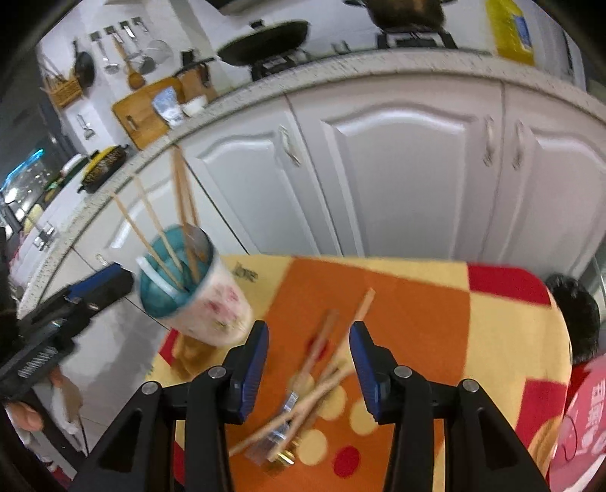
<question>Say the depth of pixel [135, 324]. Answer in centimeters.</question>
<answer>58.4 cm</answer>
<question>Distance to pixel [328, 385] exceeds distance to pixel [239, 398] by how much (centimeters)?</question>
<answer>15.4 cm</answer>
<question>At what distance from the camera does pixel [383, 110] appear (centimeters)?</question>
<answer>36.2 cm</answer>
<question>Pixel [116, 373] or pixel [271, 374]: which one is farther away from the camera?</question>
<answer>pixel [116, 373]</answer>
